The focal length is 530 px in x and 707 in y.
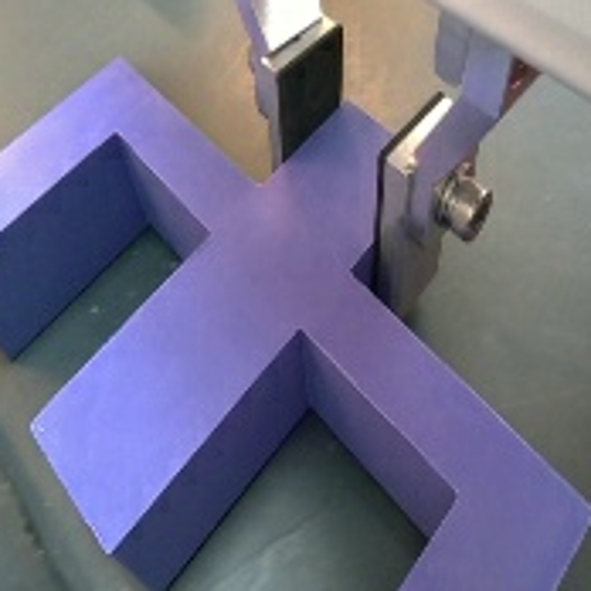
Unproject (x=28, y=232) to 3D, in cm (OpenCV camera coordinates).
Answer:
(-7.7, -1.3, 15.9)

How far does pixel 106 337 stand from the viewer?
0.161 meters

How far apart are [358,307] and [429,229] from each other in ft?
0.075

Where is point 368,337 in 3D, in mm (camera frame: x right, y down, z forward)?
(17, 8, 123)

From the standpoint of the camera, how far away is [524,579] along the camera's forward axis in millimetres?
95

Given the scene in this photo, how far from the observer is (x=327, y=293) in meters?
0.131

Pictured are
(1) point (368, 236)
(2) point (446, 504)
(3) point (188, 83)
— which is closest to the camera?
(2) point (446, 504)

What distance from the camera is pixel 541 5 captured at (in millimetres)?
66

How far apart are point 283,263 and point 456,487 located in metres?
0.060

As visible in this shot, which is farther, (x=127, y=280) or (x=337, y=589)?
(x=127, y=280)

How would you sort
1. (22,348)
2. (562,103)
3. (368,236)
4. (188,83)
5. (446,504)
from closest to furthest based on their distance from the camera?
(446,504) → (368,236) → (22,348) → (562,103) → (188,83)

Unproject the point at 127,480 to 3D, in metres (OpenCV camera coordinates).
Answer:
(-0.036, 0.030, 0.114)

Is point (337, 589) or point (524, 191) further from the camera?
point (524, 191)

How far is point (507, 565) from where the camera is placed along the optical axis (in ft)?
0.315

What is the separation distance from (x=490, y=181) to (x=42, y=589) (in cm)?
15.3

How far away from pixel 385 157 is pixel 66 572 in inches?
4.25

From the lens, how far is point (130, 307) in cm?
16.6

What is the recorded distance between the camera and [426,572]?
98 mm

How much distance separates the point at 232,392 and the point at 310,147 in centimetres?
6.1

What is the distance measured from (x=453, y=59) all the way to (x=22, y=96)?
16.9 cm

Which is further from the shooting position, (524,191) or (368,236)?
(524,191)

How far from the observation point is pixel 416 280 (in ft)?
0.485

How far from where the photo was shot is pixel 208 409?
120 millimetres
